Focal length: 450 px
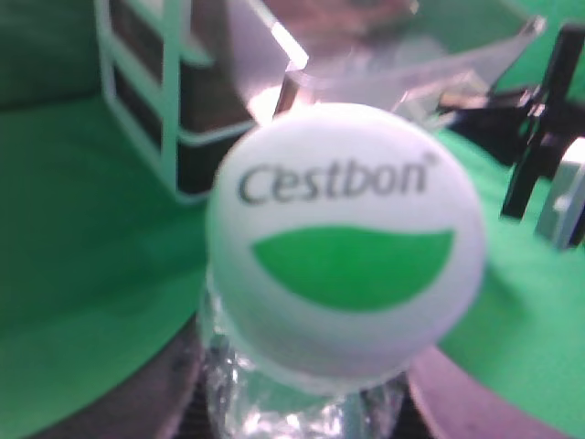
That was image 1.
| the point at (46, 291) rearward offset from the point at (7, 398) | 7.0 centimeters |
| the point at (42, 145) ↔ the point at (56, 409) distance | 34.1 centimeters |
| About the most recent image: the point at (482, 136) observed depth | 38.9 centimeters |
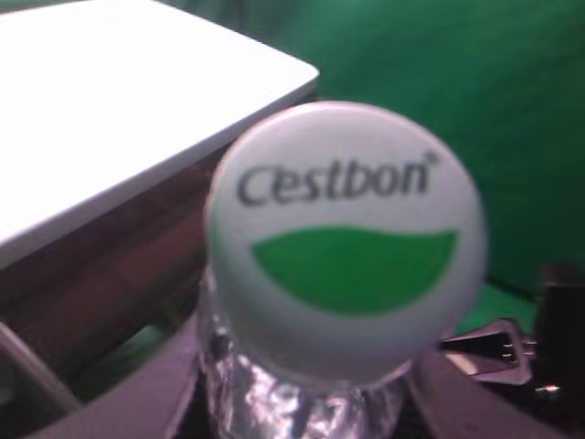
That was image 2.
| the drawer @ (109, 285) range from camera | 32.0 centimeters |
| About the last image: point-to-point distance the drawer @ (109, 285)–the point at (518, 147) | 46.2 centimeters |
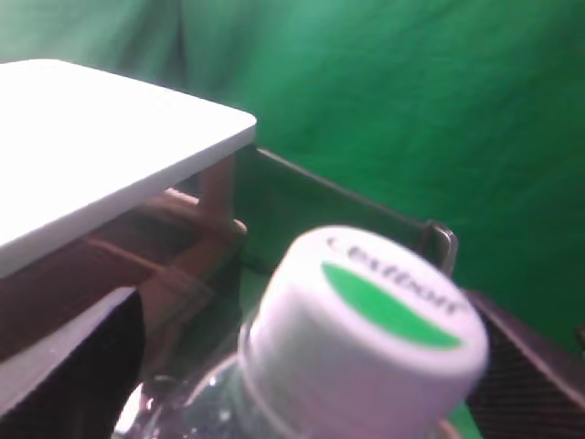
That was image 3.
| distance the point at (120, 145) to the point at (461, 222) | 37.2 centimeters |
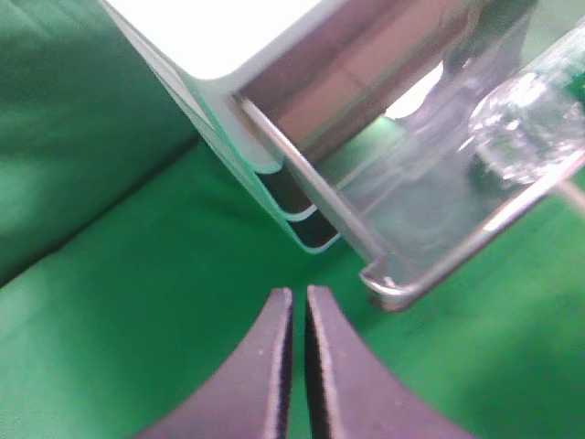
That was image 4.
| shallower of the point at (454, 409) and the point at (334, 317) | the point at (334, 317) |
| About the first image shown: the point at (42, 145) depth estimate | 57.4 centimeters |
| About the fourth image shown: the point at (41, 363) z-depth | 52.1 centimeters |
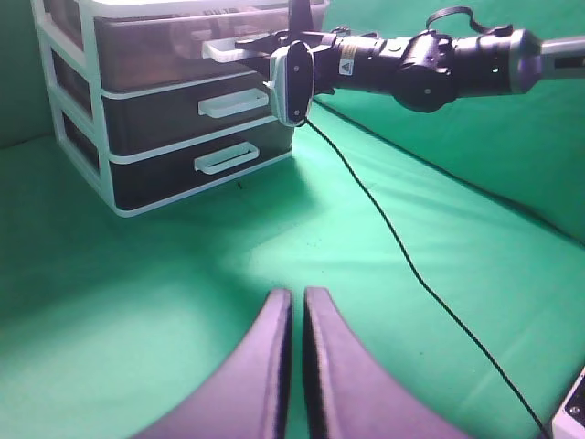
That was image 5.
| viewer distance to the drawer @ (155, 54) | 53.3 centimeters |
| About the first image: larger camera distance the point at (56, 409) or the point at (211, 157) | the point at (211, 157) |
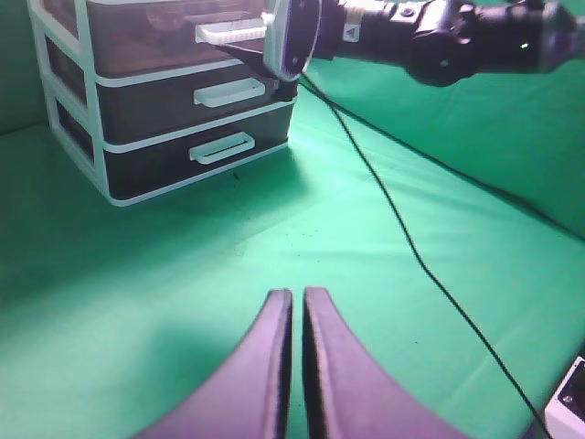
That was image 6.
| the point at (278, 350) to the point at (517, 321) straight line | 61.7 centimeters |
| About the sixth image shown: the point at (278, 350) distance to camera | 8.5 centimeters |
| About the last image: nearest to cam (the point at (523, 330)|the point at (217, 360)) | the point at (217, 360) |
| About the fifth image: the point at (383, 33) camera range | 83.5 centimeters |
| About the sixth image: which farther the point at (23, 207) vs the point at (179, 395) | the point at (23, 207) |
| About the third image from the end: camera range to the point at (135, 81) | 51.6 centimeters |
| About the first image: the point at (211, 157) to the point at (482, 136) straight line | 30.6 centimeters |
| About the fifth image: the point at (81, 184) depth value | 68.3 centimeters |
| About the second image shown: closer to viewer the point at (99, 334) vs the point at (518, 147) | the point at (99, 334) |
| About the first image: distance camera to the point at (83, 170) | 55.8 centimeters |
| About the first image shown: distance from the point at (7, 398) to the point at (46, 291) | 10.2 centimeters |
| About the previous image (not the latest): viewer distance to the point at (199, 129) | 64.6 centimeters |
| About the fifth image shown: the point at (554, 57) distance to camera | 36.5 centimeters |
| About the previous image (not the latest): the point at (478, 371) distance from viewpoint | 54.3 centimeters |
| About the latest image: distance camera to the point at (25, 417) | 41.5 centimeters |
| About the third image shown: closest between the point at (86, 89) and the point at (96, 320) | the point at (96, 320) |
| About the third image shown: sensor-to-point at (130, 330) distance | 10.9 centimeters |
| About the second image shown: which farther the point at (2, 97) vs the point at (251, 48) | the point at (251, 48) |
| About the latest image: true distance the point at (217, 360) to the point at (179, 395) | 5.3 centimeters |
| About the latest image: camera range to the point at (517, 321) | 60.6 centimeters |
